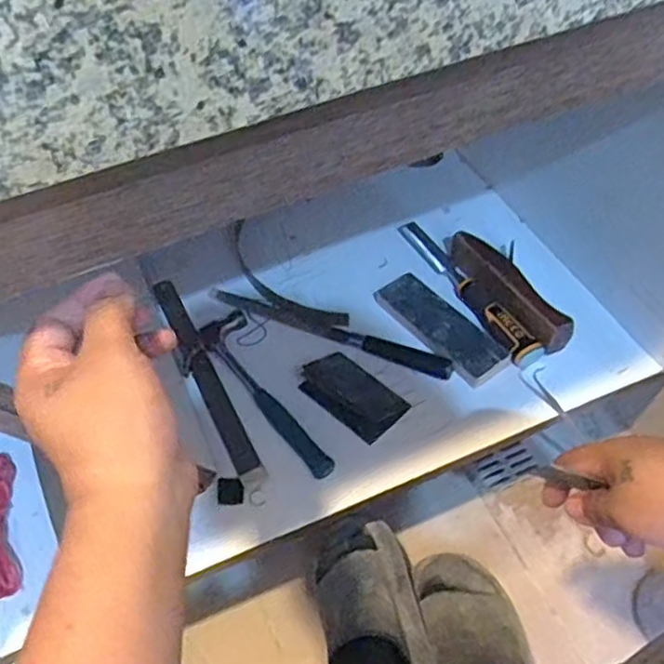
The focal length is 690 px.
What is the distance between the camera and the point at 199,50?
276 mm

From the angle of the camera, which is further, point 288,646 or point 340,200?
point 340,200

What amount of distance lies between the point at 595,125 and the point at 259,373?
1.530ft

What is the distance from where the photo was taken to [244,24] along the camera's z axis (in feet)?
0.905

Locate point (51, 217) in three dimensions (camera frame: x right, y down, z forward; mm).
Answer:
(-137, -56, 339)

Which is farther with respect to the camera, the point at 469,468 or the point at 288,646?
the point at 469,468

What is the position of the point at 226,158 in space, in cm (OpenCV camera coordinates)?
(-5.5, -9.0, 35.7)

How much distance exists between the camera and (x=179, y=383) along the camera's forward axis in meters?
0.813

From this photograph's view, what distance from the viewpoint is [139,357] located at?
33.1 centimetres

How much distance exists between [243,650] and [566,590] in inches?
15.12

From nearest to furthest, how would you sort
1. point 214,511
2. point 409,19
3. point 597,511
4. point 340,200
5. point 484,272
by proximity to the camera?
point 409,19
point 597,511
point 214,511
point 484,272
point 340,200

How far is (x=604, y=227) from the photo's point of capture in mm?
809

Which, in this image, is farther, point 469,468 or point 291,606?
point 469,468

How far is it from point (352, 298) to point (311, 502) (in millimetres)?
288

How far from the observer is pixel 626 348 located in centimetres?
83.4

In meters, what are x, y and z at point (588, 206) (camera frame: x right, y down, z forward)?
(0.302, -0.147, 0.815)

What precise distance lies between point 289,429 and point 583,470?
376 mm

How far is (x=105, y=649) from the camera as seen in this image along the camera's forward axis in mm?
270

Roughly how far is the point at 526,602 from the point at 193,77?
2.415 ft

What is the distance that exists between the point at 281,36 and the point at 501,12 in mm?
110

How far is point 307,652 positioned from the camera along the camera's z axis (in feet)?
2.594

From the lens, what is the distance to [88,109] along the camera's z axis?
0.274 m

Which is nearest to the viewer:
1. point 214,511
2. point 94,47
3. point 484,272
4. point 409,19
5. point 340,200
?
point 94,47
